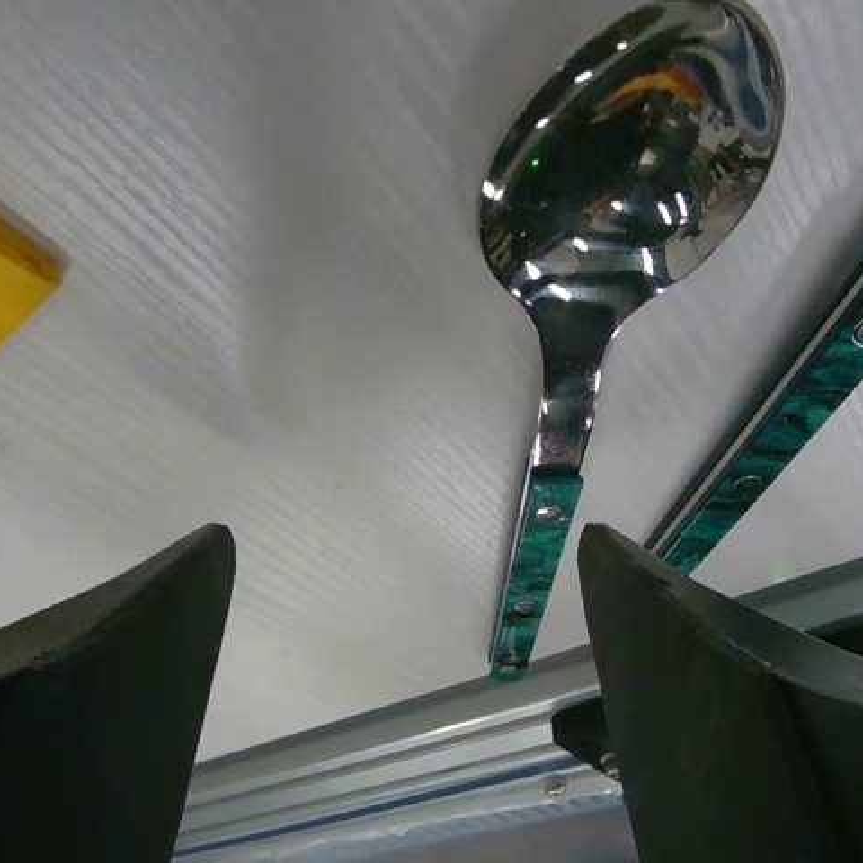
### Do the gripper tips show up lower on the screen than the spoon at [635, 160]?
yes

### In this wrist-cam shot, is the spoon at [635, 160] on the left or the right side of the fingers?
right

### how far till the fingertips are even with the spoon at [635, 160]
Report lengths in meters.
0.010

